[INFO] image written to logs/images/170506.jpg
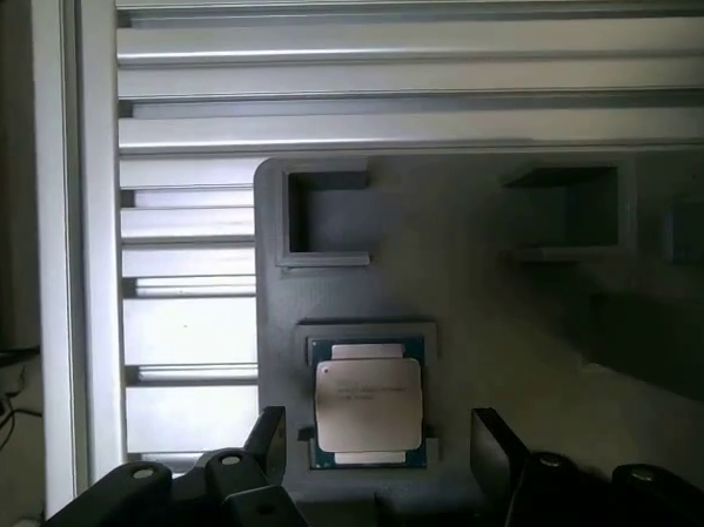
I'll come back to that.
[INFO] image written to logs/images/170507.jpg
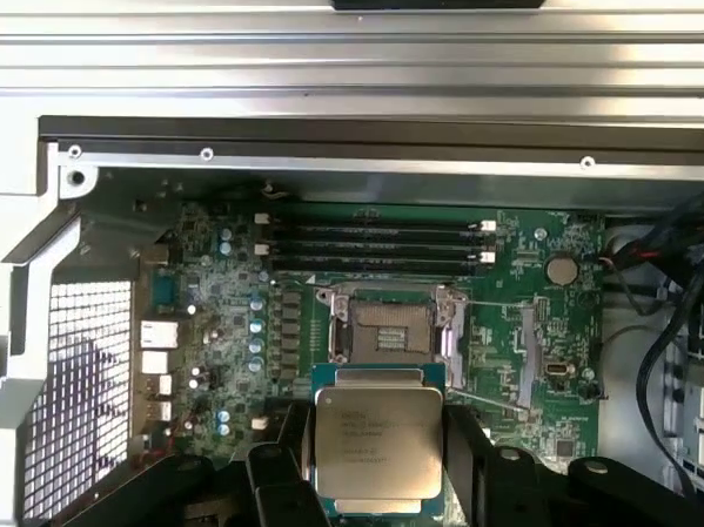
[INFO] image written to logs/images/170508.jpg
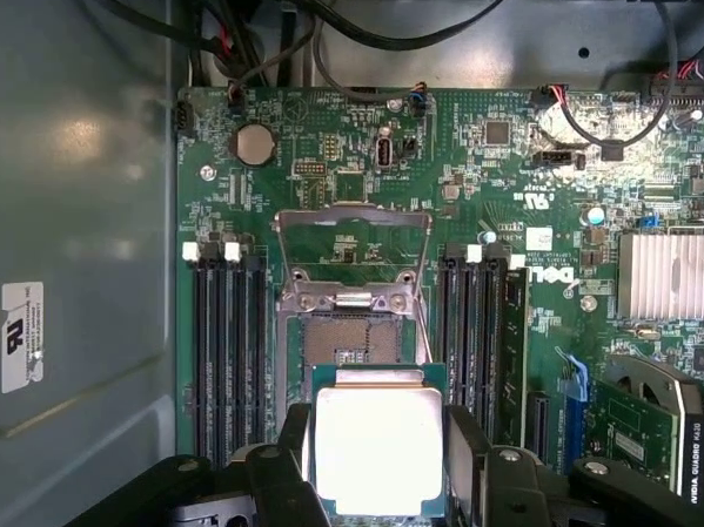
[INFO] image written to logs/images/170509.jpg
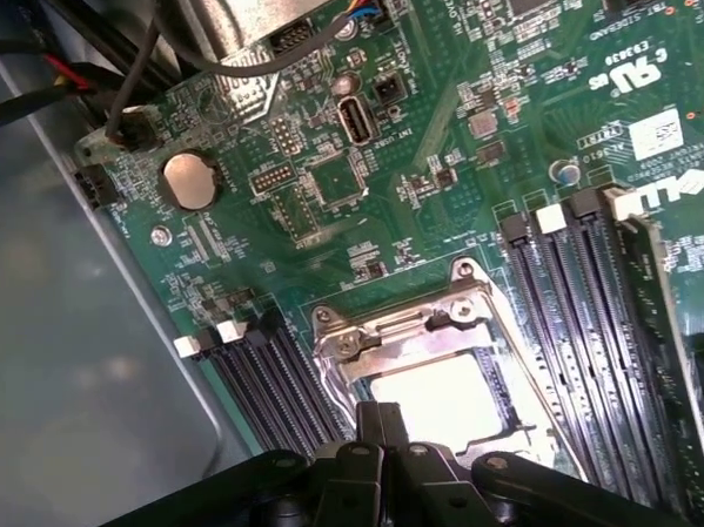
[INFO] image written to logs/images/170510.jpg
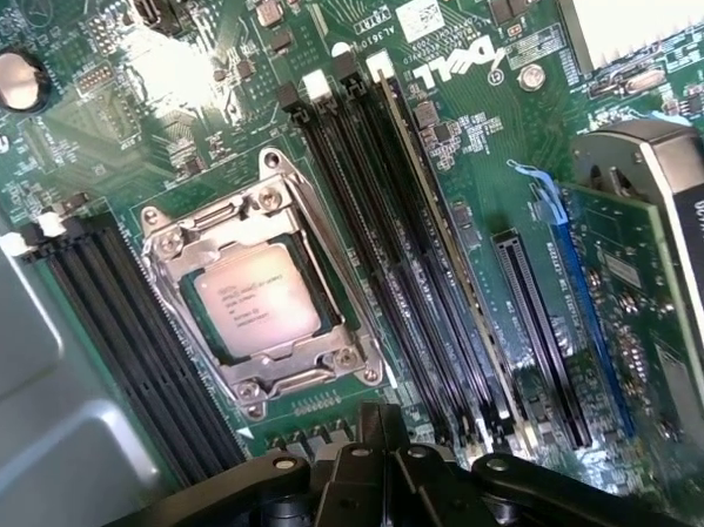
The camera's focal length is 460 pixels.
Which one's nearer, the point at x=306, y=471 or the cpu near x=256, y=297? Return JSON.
{"answer": "point at x=306, y=471"}

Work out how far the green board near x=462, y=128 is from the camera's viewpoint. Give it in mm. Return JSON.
{"answer_mm": 162}

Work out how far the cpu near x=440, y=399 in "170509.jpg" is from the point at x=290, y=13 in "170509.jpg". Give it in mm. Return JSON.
{"answer_mm": 147}

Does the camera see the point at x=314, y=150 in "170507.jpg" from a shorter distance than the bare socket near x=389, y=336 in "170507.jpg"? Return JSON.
{"answer": true}

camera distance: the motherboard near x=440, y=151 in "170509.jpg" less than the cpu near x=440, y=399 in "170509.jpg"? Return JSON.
{"answer": true}

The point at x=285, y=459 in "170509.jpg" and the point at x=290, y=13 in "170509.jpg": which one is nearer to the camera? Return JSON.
{"answer": "point at x=285, y=459 in \"170509.jpg\""}

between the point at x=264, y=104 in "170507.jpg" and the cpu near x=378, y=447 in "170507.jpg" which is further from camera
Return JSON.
{"answer": "point at x=264, y=104 in \"170507.jpg\""}

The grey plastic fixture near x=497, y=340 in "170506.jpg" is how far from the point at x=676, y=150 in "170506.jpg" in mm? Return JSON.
{"answer_mm": 112}

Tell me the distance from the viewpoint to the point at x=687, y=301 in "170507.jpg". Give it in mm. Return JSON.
{"answer_mm": 266}

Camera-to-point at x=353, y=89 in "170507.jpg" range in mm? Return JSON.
{"answer_mm": 346}

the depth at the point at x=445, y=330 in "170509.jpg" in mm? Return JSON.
{"answer_mm": 165}

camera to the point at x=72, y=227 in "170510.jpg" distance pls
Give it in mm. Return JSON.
{"answer_mm": 170}

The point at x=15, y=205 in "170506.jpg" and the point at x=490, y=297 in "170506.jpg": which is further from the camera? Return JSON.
{"answer": "point at x=15, y=205 in \"170506.jpg\""}

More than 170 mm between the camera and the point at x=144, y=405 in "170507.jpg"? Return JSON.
{"answer": true}

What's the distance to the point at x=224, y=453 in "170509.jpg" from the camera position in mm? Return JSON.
{"answer_mm": 198}

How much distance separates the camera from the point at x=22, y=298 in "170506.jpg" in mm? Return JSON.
{"answer_mm": 1021}

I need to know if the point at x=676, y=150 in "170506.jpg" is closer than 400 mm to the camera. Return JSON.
{"answer": true}

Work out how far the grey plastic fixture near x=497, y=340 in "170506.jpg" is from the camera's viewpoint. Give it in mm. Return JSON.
{"answer_mm": 198}

